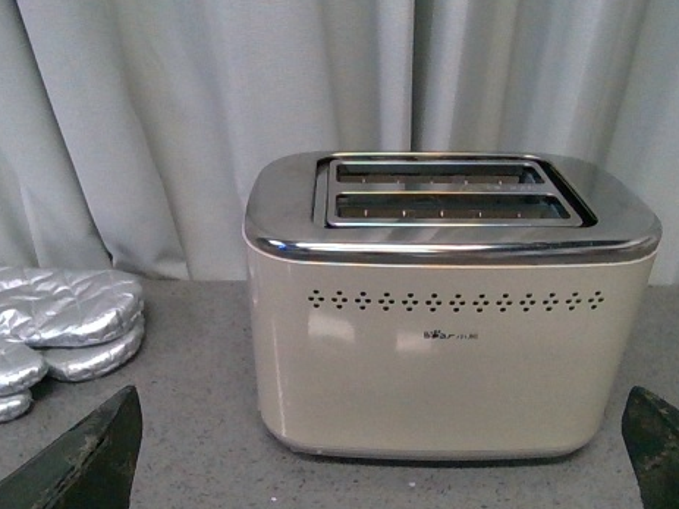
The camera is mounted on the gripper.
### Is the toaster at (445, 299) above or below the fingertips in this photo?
above

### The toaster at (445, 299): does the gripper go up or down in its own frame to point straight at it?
down

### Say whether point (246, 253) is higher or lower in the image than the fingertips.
higher

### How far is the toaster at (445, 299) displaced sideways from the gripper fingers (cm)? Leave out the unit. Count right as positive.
6.0

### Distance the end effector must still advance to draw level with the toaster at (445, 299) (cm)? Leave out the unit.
20.1

